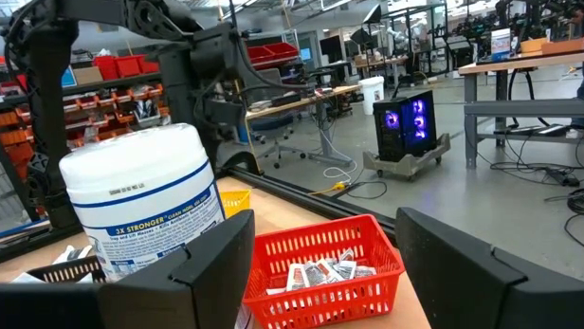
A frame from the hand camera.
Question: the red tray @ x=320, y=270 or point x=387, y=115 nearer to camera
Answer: the red tray @ x=320, y=270

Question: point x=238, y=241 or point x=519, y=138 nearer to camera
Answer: point x=238, y=241

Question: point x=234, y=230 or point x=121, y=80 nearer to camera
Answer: point x=234, y=230

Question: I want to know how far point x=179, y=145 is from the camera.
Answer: 187 mm

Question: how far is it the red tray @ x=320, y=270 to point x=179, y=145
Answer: 219 mm

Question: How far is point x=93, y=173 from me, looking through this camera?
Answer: 169 mm

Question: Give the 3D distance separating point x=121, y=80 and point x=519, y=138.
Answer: 2547 mm

